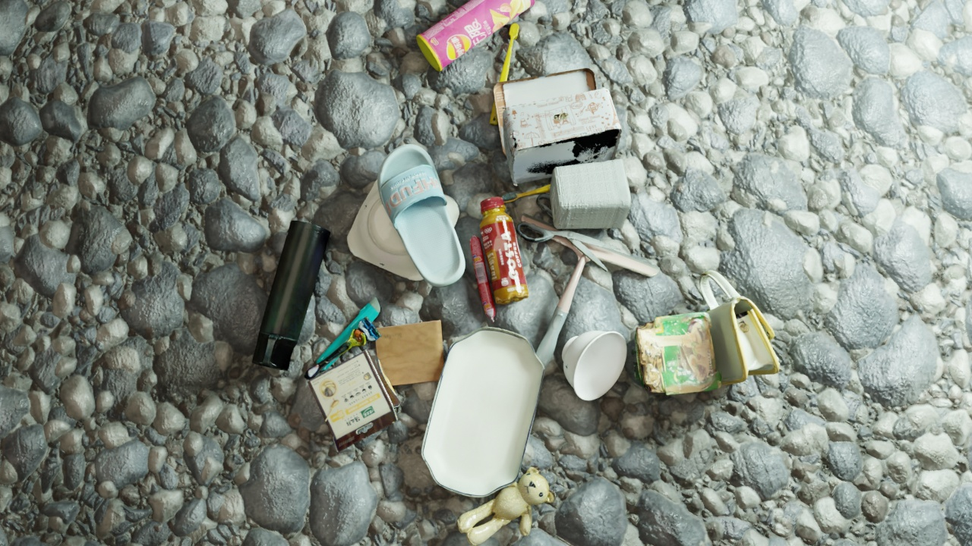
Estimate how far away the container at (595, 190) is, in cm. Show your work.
Edges: (549, 194), (630, 194)
True span: about 13.2 cm
Span in the image = 630 - 549 = 81 px
Focal length: about 700 px
Depth = focal length * true span / span in the image = 700 * 13.2 / 81 = 114.1 cm
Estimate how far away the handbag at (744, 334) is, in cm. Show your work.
Edges: (713, 270), (736, 383)
True span: about 17.7 cm
Span in the image = sqrt((736 - 713)^2 + (383 - 270)^2) = 115 px
Depth = focal length * true span / span in the image = 700 * 17.7 / 115 = 107.7 cm
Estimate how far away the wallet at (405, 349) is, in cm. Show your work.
Edges: (375, 352), (444, 352)
True span: about 11.3 cm
Span in the image = 444 - 375 = 69 px
Depth = focal length * true span / span in the image = 700 * 11.3 / 69 = 114.6 cm
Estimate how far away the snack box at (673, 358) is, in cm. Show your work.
Edges: (636, 353), (714, 353)
True span: about 12.1 cm
Span in the image = 714 - 636 = 78 px
Depth = focal length * true span / span in the image = 700 * 12.1 / 78 = 108.6 cm
